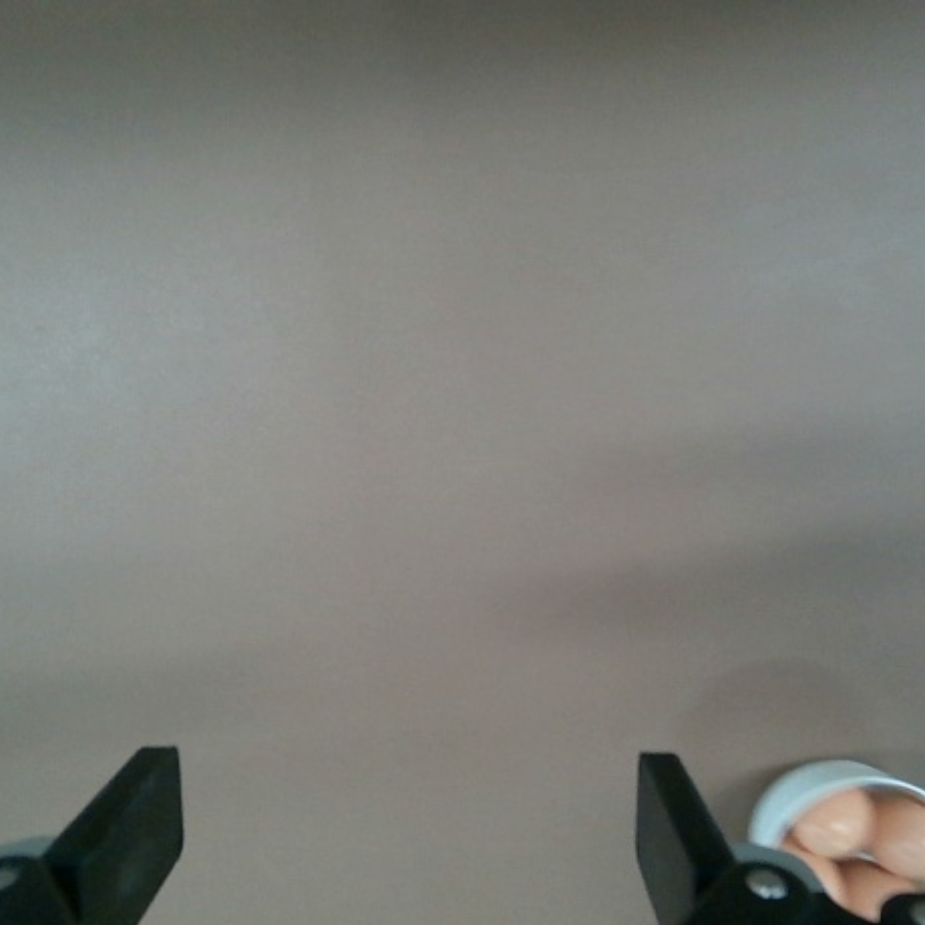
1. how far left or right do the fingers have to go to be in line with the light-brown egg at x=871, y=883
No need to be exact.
10 in right.
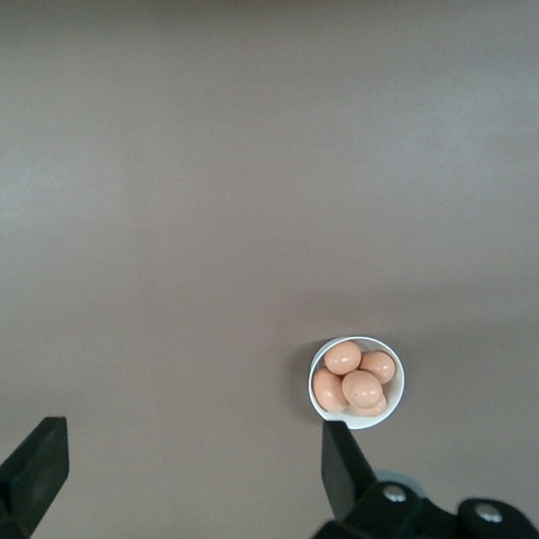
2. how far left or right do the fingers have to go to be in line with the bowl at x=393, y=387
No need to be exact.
9 in right.
